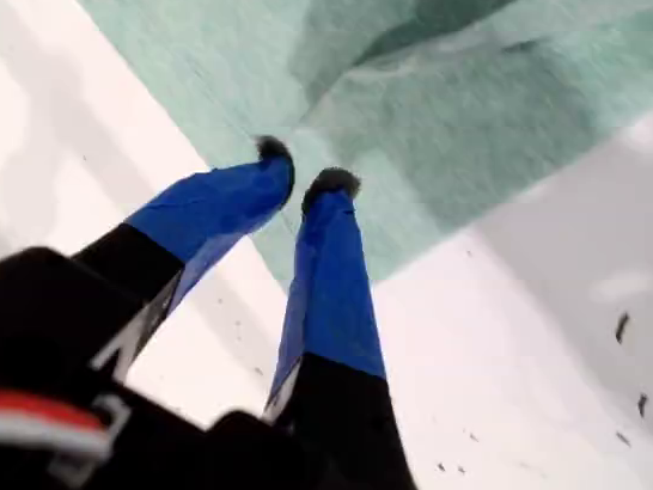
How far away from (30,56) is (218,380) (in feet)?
0.78

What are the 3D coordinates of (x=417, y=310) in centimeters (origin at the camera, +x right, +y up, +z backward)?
(4.4, -3.1, -28.2)

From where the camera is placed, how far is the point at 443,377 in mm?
294

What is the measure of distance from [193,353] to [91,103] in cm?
17.4

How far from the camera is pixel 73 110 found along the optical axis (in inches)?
14.12

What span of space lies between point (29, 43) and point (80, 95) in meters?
0.05

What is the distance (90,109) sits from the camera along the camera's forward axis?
0.35 metres

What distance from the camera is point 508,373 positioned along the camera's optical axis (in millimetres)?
273

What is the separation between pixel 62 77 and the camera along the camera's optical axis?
349 millimetres

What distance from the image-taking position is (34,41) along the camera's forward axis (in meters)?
0.35

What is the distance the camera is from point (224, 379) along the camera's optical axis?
395 mm

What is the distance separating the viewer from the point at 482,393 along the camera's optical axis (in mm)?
285

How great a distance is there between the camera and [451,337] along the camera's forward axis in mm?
281

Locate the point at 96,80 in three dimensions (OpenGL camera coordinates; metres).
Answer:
(-0.132, 0.095, -0.335)

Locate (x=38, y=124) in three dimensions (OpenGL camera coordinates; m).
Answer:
(-0.190, 0.080, -0.384)
